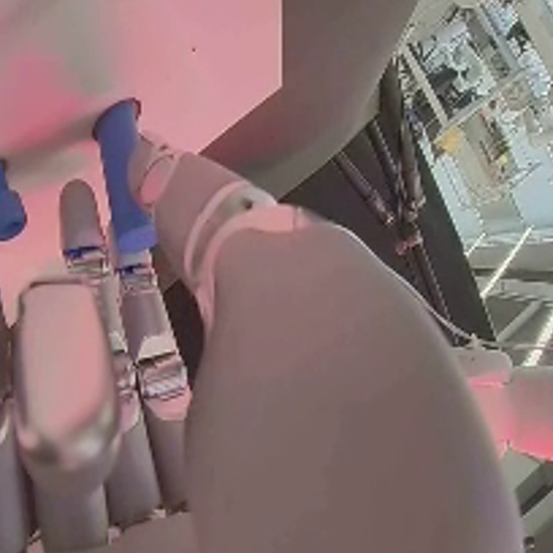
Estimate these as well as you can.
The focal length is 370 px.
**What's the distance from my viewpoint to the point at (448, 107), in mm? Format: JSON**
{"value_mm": 3224}

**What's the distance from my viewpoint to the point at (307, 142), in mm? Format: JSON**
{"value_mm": 427}

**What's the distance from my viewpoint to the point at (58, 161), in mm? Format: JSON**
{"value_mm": 124}

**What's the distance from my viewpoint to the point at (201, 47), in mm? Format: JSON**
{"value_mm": 139}

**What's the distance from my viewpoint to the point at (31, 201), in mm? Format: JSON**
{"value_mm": 132}

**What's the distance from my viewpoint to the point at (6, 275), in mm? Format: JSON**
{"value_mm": 165}

